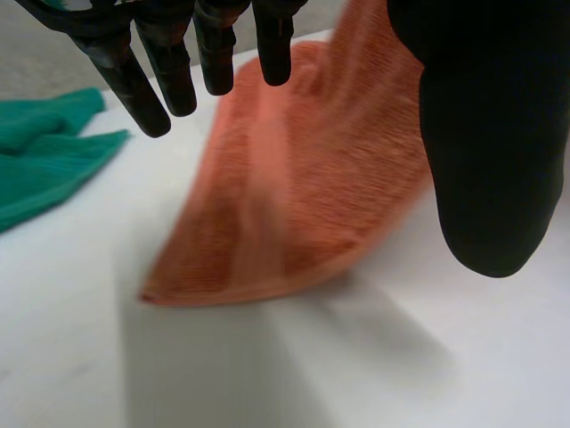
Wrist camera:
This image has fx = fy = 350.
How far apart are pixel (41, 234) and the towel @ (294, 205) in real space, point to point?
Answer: 173 millimetres.
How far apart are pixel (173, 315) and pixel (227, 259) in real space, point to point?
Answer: 40 millimetres.
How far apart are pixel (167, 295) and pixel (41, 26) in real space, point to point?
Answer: 582 millimetres.
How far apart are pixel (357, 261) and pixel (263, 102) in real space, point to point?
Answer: 228 millimetres.
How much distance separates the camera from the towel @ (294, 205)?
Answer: 212 millimetres.
